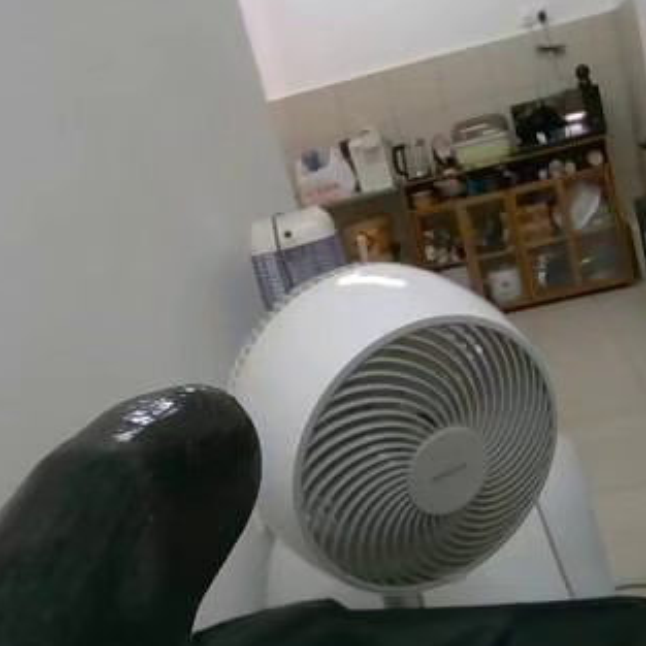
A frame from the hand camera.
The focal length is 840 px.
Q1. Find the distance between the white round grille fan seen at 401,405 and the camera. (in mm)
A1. 645 mm

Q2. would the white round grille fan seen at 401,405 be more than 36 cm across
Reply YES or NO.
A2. NO

